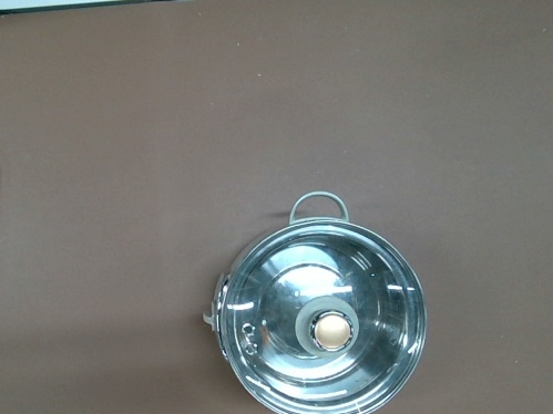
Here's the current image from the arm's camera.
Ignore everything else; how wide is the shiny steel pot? 9.9 inches
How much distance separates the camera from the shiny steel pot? 18.2 inches
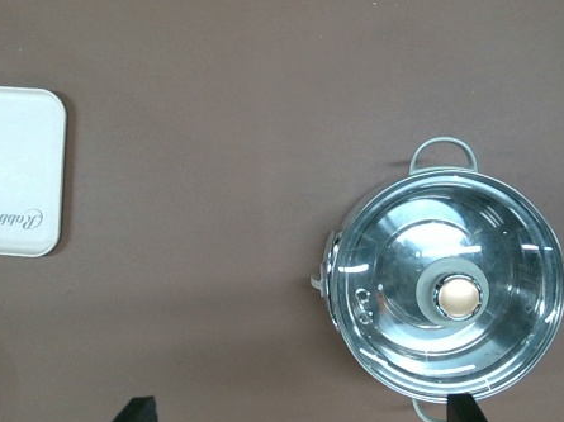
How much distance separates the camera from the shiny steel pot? 18.3 inches
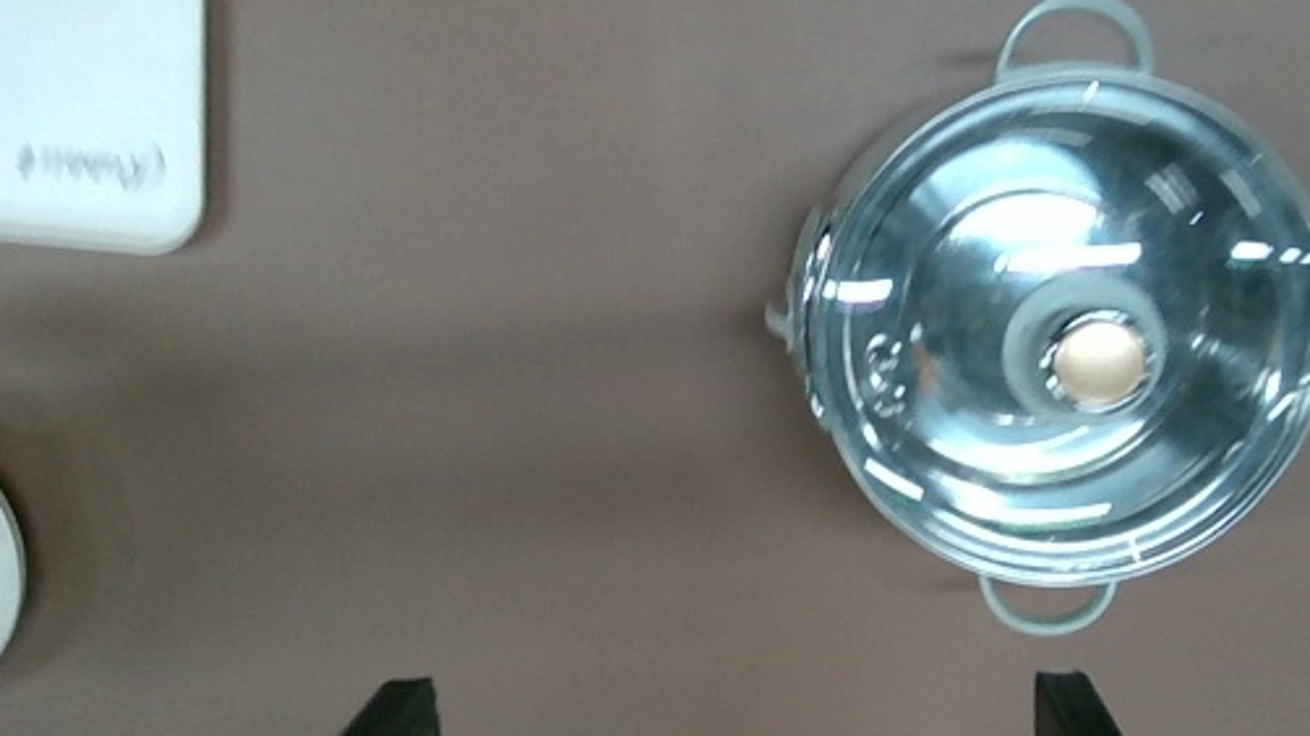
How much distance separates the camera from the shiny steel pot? 16.9 inches
